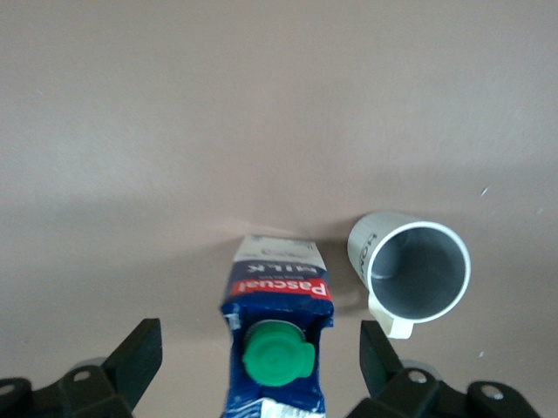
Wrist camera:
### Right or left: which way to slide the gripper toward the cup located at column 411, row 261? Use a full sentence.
To center on the cup located at column 411, row 261, the arm must translate right.

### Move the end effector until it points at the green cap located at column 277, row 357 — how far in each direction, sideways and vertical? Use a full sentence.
The planar move that aligns the end effector with the green cap located at column 277, row 357 is 8 mm right and 9 mm down.

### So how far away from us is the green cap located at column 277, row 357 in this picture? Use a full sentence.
The green cap located at column 277, row 357 appears at a camera distance of 166 mm.

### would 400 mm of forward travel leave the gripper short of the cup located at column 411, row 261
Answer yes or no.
No.

